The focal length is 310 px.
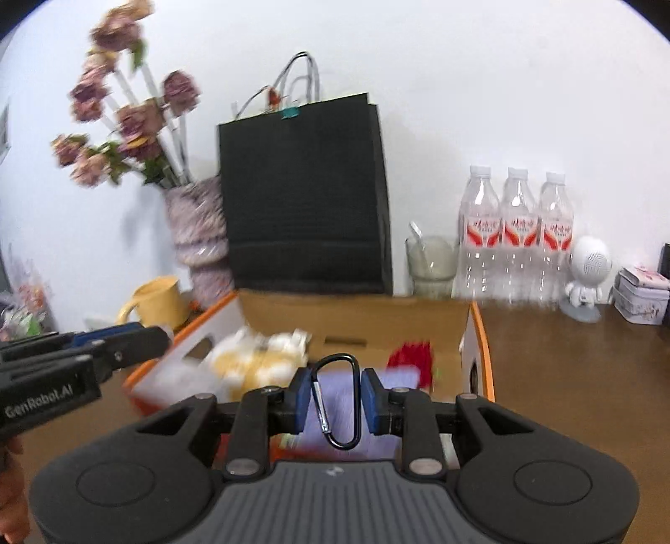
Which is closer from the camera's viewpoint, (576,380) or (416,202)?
(576,380)

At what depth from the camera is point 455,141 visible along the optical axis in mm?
423

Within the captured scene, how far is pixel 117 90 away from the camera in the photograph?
51.3 cm

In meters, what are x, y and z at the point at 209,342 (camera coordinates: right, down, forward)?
(-0.168, 0.054, 0.387)

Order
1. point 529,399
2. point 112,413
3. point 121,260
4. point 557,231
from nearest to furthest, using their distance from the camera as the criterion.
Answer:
point 529,399, point 112,413, point 557,231, point 121,260

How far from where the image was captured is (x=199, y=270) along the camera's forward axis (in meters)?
0.54

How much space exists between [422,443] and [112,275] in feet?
3.49

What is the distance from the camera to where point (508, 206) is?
40.5 centimetres

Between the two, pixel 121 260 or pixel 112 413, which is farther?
pixel 121 260

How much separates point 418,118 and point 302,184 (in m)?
0.22

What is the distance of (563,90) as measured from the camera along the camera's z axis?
1.028ft

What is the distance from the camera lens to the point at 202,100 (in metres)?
0.50

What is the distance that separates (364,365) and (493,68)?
49.9 cm

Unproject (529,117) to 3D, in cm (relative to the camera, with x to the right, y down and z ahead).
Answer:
(30.9, -29.5, 36.1)

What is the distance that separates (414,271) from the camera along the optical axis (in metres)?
0.49

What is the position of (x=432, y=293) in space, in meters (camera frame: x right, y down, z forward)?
(0.153, -0.013, 0.480)

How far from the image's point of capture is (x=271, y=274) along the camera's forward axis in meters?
0.49

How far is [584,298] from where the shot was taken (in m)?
0.40

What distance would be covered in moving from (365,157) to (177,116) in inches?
11.50

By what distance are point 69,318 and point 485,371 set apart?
1.63 metres

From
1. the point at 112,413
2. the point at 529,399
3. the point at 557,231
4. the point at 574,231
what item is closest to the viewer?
the point at 529,399

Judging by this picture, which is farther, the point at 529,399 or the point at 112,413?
the point at 112,413

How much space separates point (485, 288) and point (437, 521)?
49.4cm
